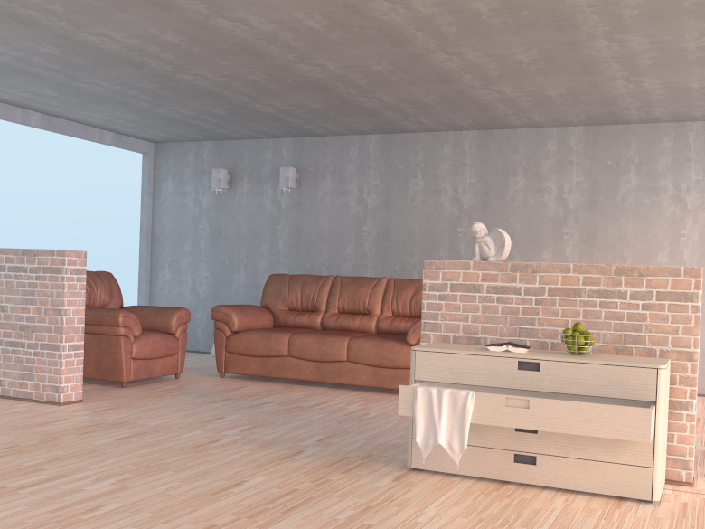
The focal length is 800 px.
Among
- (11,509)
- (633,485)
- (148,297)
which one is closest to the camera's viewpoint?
(11,509)

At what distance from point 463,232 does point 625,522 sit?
5.10 metres

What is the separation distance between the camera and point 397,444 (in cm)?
454

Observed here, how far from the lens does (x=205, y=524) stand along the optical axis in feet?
9.71

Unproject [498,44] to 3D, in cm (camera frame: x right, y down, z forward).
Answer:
(94, -141, 518)

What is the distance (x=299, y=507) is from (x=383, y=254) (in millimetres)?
5363

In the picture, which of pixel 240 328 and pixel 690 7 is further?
pixel 240 328

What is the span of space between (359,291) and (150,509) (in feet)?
14.6

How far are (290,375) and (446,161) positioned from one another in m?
2.82

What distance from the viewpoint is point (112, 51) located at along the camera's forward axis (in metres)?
5.73

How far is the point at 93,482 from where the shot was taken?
11.5 ft

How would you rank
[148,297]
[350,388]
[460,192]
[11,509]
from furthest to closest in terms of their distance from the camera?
[148,297]
[460,192]
[350,388]
[11,509]

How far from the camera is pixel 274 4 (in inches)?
181

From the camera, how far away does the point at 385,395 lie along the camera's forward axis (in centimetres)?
646

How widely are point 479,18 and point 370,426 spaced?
256 centimetres

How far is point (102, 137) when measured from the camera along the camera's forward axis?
894cm

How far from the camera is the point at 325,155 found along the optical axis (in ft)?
28.8

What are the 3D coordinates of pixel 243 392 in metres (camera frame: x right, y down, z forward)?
(-0.86, 1.02, 6.33)

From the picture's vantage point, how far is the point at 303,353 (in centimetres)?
682

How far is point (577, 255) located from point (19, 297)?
490 cm

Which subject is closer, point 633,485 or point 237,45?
point 633,485

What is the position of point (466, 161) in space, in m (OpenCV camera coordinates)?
(1.15, -1.04, 8.10)

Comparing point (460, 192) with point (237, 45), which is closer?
point (237, 45)
